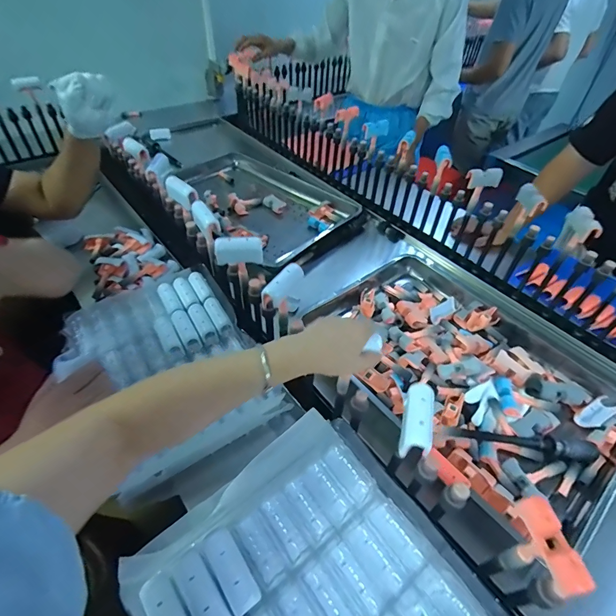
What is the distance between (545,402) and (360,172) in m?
0.80

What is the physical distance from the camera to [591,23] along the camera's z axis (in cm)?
186.2

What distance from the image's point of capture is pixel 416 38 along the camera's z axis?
119.6 centimetres

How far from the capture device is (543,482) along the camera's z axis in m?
0.61

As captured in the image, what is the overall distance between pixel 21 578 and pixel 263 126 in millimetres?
1453

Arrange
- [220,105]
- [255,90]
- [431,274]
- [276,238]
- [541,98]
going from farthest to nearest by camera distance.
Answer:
1. [541,98]
2. [220,105]
3. [255,90]
4. [276,238]
5. [431,274]

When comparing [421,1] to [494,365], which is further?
[421,1]

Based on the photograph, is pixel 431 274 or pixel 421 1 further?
pixel 421 1

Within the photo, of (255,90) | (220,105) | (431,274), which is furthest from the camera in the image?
(220,105)

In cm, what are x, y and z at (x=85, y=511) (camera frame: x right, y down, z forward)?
(-17.2, 15.7, 28.3)

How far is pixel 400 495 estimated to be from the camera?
429 millimetres

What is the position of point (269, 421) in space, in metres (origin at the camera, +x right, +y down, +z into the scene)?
(-0.064, 0.191, 0.618)

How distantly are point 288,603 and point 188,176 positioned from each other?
3.923ft

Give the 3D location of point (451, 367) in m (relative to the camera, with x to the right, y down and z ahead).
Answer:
(0.275, 0.114, 0.709)

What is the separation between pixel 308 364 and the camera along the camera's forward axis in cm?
40.7

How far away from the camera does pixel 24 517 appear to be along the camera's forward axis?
0.22m

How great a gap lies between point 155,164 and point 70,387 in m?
0.49

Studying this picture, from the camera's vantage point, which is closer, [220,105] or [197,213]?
[197,213]

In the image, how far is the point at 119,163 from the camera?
3.157 feet

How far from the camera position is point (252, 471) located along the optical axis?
0.46 m

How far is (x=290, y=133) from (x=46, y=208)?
78.7 centimetres

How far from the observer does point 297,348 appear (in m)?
0.41

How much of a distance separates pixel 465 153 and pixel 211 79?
1.39 m
